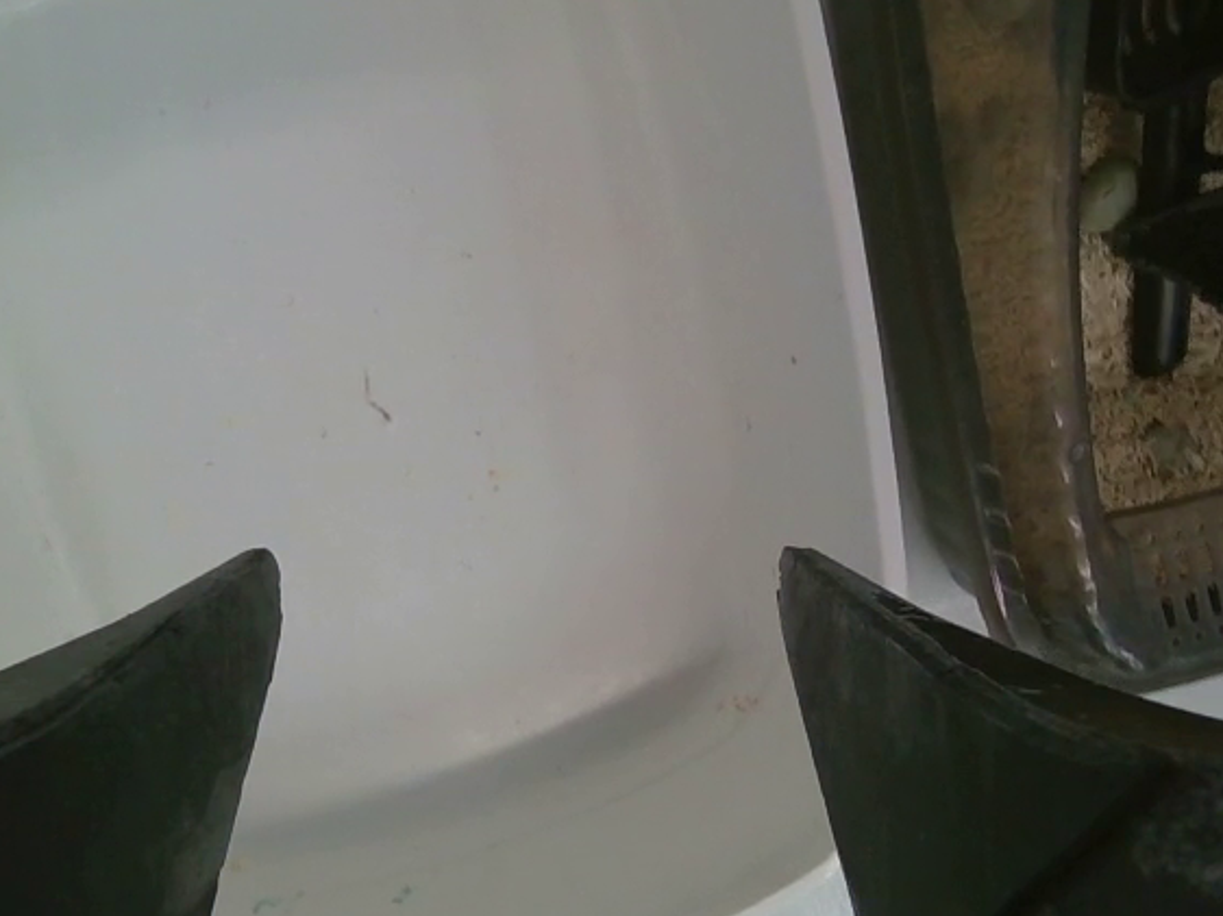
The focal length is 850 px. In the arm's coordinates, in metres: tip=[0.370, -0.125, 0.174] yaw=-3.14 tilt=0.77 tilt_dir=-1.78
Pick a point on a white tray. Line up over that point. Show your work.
White tray: at (425, 268)
Spot straight below the gripper: (444, 460)
Offset right in the picture ~ -0.006 m
Offset up in the picture ~ 0.067 m
Picture right, in the arm's axes = (cos(yaw), sin(yaw)) = (cos(-3.14), sin(-3.14)) = (-1.000, -0.002)
Picture up, in the arm's axes = (-sin(yaw), cos(yaw)) = (0.002, -1.000)
Move = offset right * picture right + offset up * picture up = -0.006 * (-1.000, -0.002) + 0.067 * (0.002, -1.000) = (0.006, -0.067) m
Goal = tip + move = (0.370, -0.125) + (0.006, -0.067) = (0.376, -0.192) m
Distance to move = sqrt(0.006**2 + (-0.067)**2) = 0.067 m
Lined up before moving (within 0.02 m)? 0.067 >= 0.02, so no
